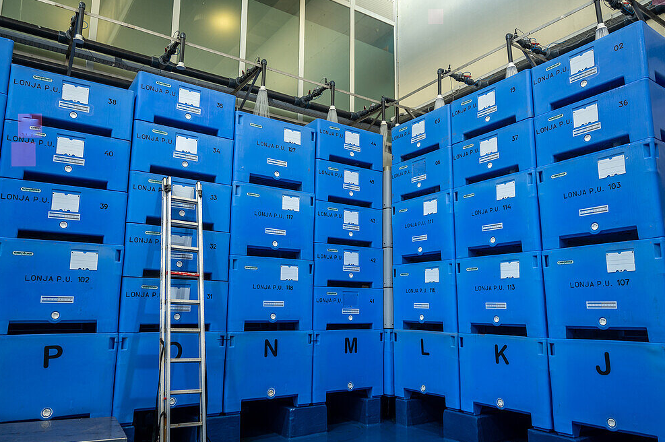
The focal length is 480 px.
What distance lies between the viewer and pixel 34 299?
11.6ft

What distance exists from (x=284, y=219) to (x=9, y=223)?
224 cm

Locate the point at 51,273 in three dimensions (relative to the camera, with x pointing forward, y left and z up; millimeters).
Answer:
(3601, 2082, -387)

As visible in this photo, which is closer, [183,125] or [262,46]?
[183,125]

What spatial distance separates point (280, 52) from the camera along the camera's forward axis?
670cm

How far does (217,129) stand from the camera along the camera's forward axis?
4553mm

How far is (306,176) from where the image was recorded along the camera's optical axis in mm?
4991

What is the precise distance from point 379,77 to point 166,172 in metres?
4.45

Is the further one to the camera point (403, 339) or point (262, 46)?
point (262, 46)

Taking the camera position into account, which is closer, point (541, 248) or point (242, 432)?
point (541, 248)

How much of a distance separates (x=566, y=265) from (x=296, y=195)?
254 cm

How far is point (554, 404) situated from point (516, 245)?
4.29ft

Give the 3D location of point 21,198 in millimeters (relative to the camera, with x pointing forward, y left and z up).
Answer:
(3599, 2297, 167)

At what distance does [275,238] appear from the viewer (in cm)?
467

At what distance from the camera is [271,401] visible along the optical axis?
4.83 metres

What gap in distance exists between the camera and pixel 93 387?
11.9 feet

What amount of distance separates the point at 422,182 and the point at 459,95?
1.68 metres

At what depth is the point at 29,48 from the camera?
4952 millimetres

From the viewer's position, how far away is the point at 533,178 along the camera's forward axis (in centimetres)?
401

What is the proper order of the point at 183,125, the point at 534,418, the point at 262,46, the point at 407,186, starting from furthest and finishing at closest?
the point at 262,46, the point at 407,186, the point at 183,125, the point at 534,418

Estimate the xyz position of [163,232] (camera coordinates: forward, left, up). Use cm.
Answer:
(377, 132, -9)

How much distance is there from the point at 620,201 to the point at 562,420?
1.66 meters

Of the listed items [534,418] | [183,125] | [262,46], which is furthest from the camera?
[262,46]
